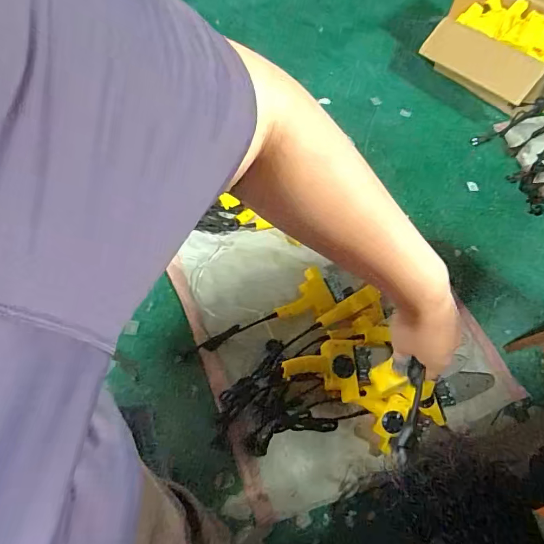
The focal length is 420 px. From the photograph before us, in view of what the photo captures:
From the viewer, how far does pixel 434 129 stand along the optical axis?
1.522 m

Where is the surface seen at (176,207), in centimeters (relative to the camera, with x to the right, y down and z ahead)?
(-4.4, -3.0, 20.1)

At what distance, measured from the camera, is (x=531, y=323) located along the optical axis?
1.096 meters

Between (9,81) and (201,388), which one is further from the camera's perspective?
(201,388)

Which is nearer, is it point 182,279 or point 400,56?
point 182,279

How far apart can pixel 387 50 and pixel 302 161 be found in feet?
6.119

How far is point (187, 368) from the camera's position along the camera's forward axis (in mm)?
1101

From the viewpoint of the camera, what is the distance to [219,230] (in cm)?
127.3

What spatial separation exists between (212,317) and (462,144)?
106.0cm

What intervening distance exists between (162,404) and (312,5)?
6.823 ft

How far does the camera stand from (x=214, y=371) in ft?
3.552

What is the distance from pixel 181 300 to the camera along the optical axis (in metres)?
1.195

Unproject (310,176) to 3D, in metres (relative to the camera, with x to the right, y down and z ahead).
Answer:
(0.028, -0.069, 0.305)

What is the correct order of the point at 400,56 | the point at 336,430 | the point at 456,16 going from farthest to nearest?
the point at 400,56
the point at 456,16
the point at 336,430

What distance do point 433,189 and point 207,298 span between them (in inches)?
32.73

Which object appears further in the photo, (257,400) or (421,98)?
(421,98)

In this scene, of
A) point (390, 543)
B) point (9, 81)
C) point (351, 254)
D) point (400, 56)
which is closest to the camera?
point (9, 81)

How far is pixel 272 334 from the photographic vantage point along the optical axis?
1086 millimetres

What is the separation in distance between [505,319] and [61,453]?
3.956ft

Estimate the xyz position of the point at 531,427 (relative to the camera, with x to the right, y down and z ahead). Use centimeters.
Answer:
(61.8, 37.0, 94.8)

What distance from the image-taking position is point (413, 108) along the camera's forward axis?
159.5 centimetres

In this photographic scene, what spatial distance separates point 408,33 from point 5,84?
209.0 cm

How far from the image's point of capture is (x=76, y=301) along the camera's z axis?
0.156 m
